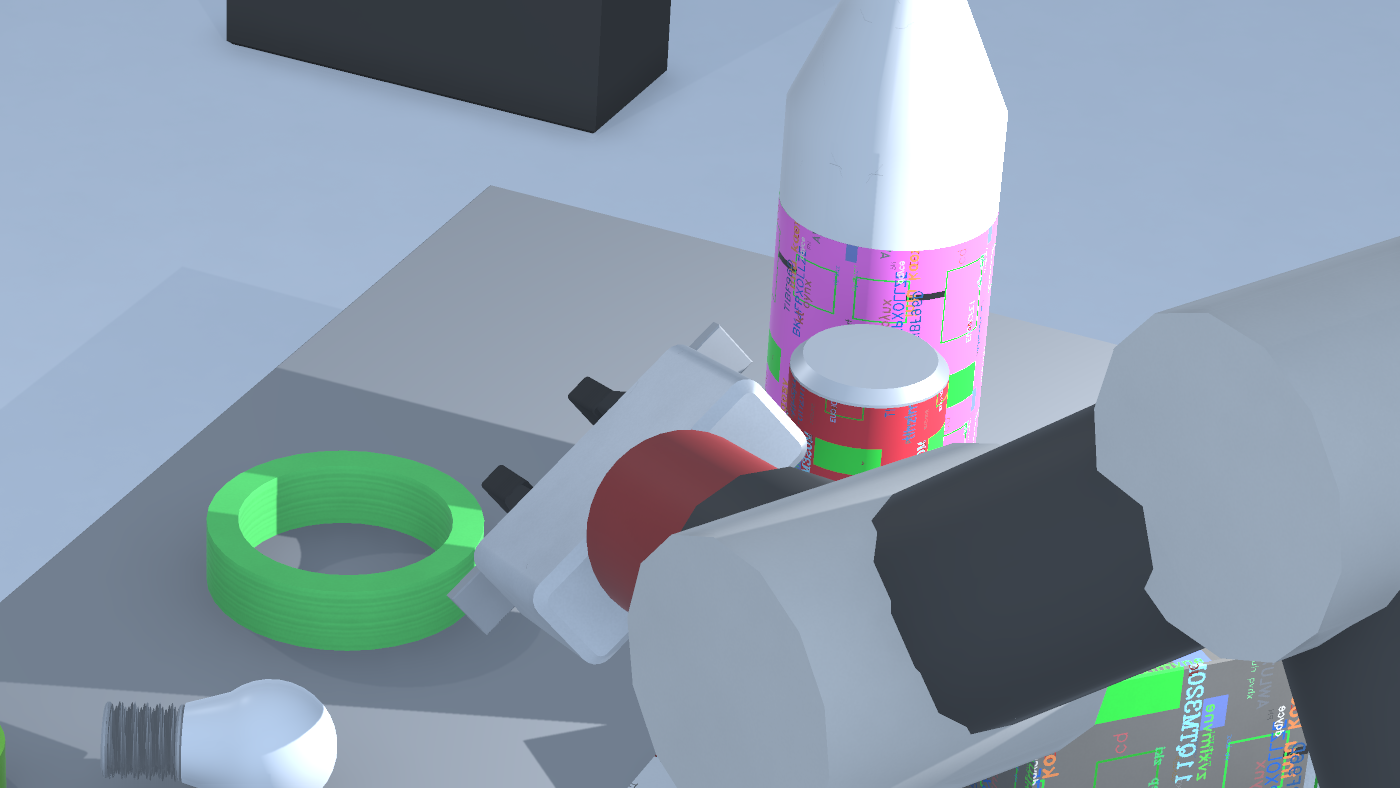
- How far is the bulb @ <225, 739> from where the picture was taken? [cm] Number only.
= 143
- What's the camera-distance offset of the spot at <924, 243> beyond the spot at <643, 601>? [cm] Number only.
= 24
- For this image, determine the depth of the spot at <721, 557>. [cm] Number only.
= 122
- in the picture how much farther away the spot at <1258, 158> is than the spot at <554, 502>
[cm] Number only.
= 232
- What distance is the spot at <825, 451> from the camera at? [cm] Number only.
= 146
